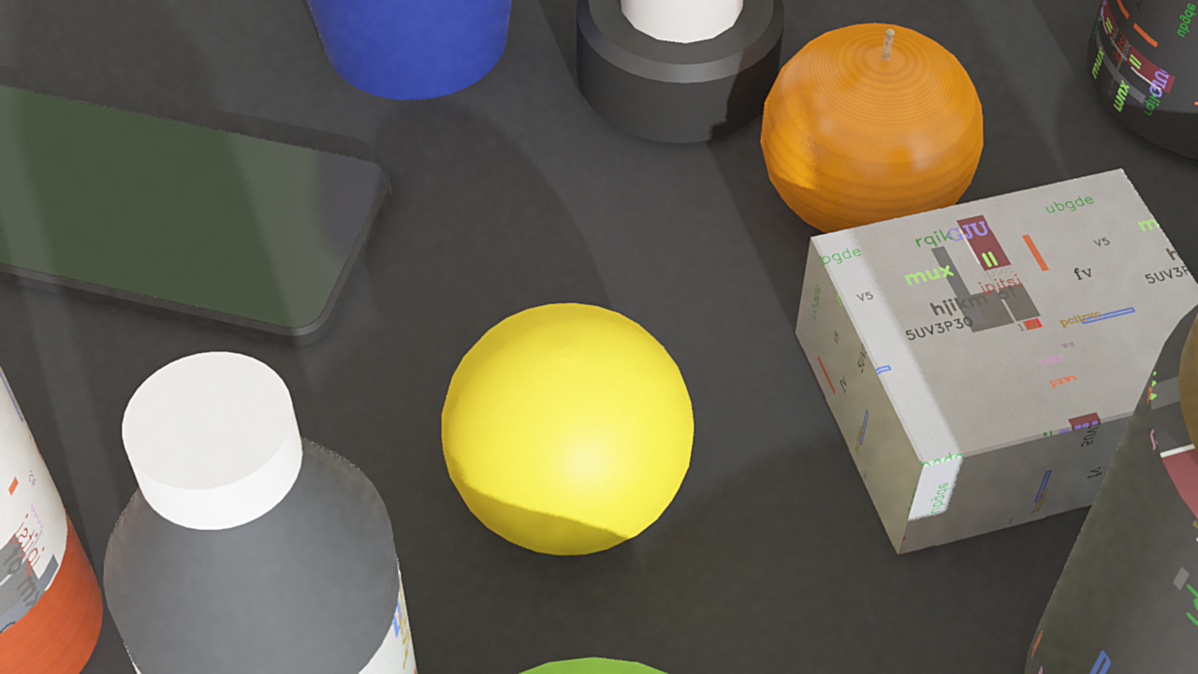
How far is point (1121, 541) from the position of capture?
0.354 m

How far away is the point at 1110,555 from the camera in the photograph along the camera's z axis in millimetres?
362

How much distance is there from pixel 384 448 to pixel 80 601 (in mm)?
95

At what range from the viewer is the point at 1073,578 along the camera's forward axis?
15.35 inches

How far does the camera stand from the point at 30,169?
0.539 m

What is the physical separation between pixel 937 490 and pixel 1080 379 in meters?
0.048

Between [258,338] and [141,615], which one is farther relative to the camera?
[258,338]

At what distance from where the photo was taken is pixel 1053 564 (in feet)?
1.519

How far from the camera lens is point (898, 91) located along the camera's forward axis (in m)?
0.489

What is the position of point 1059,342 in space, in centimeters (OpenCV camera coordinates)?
(12.3, 0.1, 45.3)

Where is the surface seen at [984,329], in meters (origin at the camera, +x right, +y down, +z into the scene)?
(0.104, -0.002, 0.455)

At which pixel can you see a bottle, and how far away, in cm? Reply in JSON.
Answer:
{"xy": [248, 536], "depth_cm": 30.9}

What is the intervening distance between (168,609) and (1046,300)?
10.09 inches

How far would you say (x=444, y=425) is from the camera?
17.34 inches

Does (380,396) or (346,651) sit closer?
(346,651)

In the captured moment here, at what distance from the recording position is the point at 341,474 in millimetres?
335

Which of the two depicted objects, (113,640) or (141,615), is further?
(113,640)

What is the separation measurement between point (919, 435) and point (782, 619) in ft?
0.206
